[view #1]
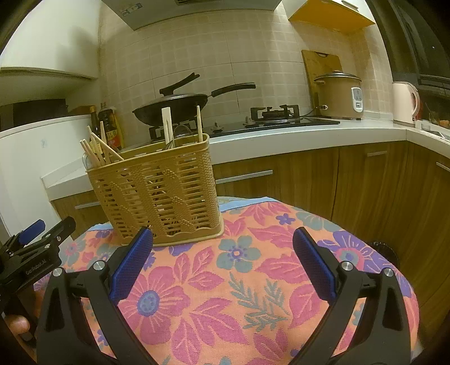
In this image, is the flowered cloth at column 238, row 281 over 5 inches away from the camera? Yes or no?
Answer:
yes
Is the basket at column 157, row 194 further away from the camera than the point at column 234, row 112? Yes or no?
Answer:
no
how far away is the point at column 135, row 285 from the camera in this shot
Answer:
roughly 7.0 inches
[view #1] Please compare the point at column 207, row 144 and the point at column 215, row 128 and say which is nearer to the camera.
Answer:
the point at column 207, row 144
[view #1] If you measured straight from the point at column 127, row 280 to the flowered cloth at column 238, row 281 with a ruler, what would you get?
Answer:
roughly 5.6 inches
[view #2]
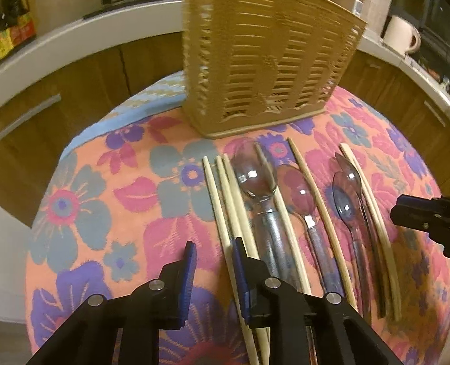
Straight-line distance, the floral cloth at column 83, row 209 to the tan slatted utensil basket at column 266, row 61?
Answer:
roughly 7.3 inches
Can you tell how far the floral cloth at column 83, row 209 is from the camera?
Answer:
roughly 5.2 inches
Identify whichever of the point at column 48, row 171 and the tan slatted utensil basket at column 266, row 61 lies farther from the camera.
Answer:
the point at column 48, row 171
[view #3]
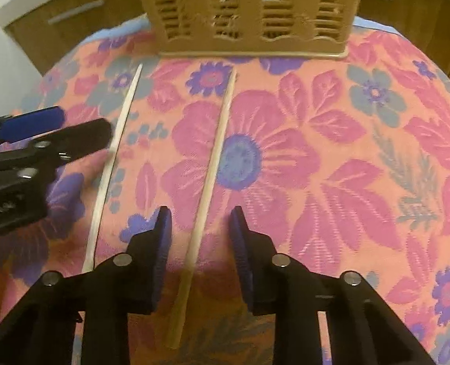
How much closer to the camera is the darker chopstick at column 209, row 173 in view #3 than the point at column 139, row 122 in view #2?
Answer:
1.6 inches
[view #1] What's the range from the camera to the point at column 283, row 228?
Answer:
roughly 9.8 inches
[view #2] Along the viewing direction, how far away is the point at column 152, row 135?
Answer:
roughly 7.1 inches
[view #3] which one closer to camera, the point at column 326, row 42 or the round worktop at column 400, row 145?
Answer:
the round worktop at column 400, row 145
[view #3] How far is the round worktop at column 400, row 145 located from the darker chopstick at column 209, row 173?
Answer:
roughly 5.6 inches
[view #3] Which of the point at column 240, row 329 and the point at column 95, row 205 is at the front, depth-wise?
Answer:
the point at column 240, row 329
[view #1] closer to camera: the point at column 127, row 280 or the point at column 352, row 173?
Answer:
the point at column 127, row 280
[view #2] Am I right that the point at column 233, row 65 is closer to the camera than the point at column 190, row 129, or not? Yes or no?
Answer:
yes
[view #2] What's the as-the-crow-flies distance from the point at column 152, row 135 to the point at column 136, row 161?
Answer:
roughly 1.3 inches
